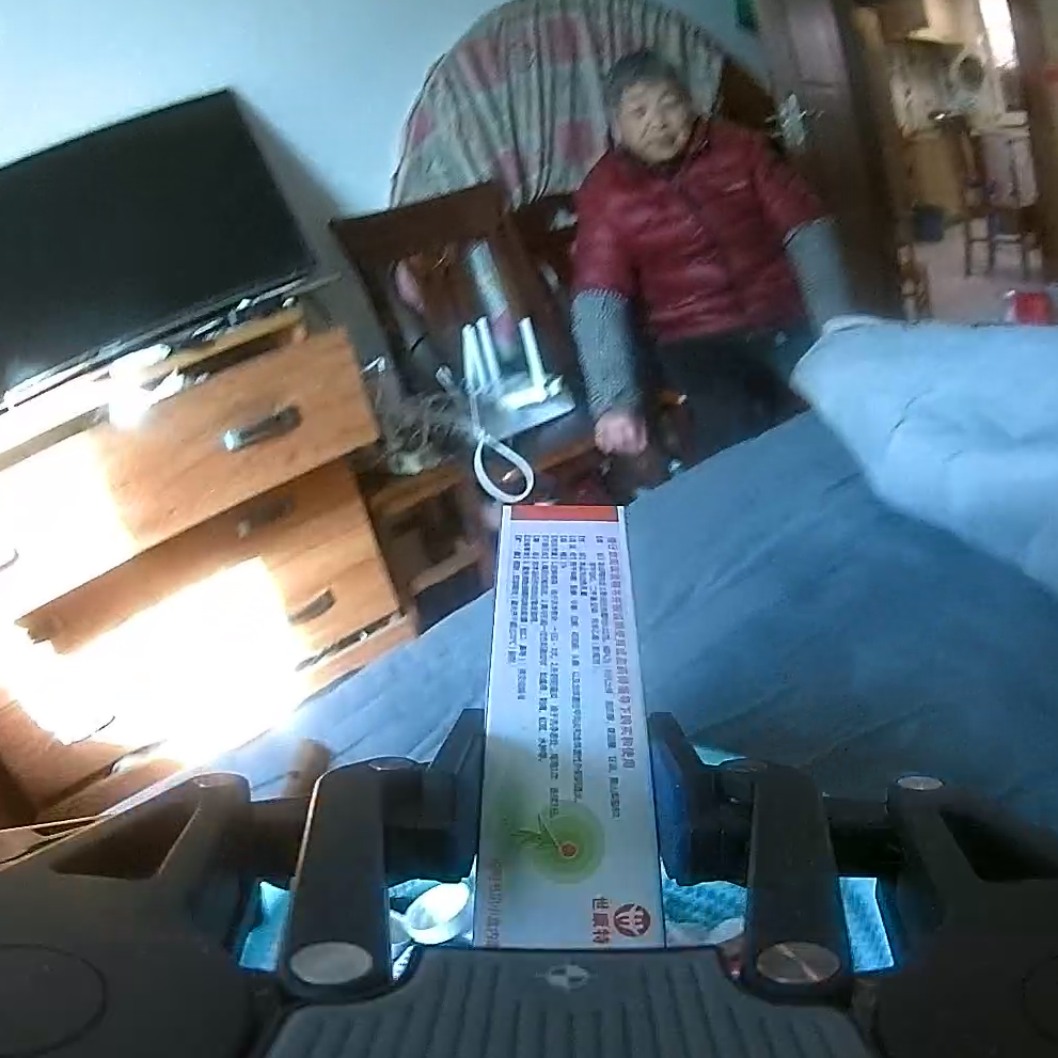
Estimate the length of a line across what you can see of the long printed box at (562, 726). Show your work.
Actual span ≈ 2.8 cm
Endpoints: (485, 726), (647, 728)
Span in pixels = √((647 - 485)² + (728 - 726)²) = 162 px
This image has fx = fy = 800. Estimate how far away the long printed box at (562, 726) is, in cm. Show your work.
Distance = focal length × actual span / span in pixels = 800 × 2.8 / 162 = 13.8 cm
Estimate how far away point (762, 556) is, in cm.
84.8
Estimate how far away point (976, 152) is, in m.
3.753
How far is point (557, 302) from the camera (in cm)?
191.4
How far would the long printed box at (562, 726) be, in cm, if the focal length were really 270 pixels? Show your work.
Distance = focal length × actual span / span in pixels = 270 × 2.8 / 162 = 4.7 cm
